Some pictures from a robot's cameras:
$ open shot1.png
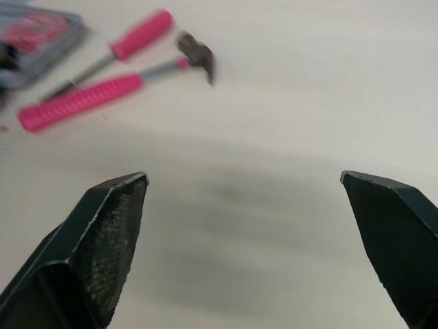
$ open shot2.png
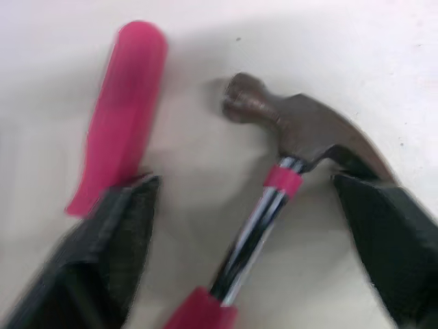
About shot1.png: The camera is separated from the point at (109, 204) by 6.9 centimetres.
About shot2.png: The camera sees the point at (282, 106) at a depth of 9.1 centimetres.
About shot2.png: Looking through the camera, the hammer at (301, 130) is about 8.8 centimetres away.
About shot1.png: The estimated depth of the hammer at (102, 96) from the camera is 22.3 centimetres.
